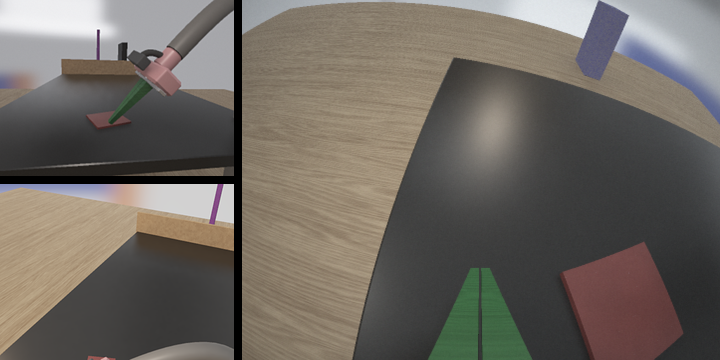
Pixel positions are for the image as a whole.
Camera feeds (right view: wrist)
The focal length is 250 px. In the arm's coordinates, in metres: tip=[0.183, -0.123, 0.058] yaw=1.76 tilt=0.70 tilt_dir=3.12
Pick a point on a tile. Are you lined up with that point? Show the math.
Tile: at (623, 306)
Where the gripper would land if lowered straight down: (468, 295)
Gap right in the image ≈ 0.128 m
Gap up in the image ≈ -0.017 m
Image right, in the arm's axes = (cos(yaw), sin(yaw)) = (cos(1.76), sin(1.76)) = (-0.188, 0.982)
Image up, in the arm's axes = (-sin(yaw), cos(yaw)) = (-0.982, -0.188)
Move = gap right × image right + gap up × image up = 0.128 × (-0.188, 0.982) + (-0.017) × (-0.982, -0.188) = (-0.007, 0.129) m
New position = tip + move = (0.183, -0.123) + (-0.007, 0.129) = (0.176, 0.006) m
Distance to move = √((-0.007)² + 0.129²) = 0.129 m
Lined up (within 0.02 m)? 0.129 ≥ 0.02, so no
